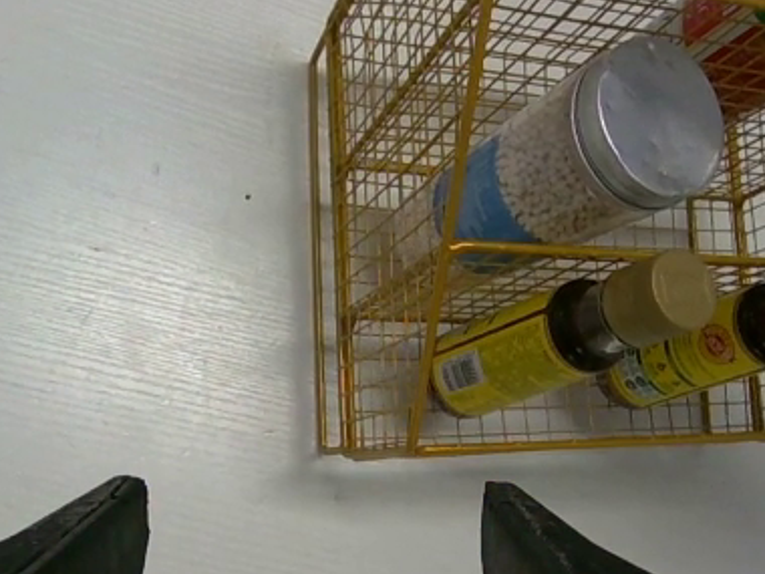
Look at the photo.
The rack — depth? I'd estimate 25.9 cm.
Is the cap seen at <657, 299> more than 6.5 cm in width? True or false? false
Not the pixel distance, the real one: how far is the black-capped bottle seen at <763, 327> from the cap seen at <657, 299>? Approximately 9.8 cm.
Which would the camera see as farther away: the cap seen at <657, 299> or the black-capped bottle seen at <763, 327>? I'd go with the black-capped bottle.
